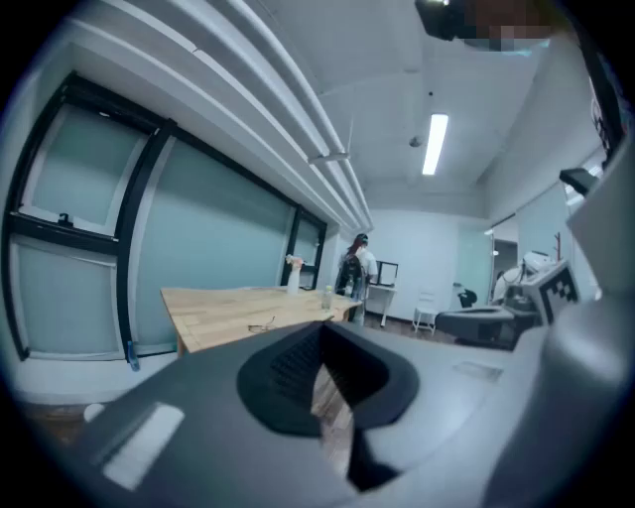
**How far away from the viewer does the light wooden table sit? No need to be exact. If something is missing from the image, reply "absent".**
0.6 metres from the camera.

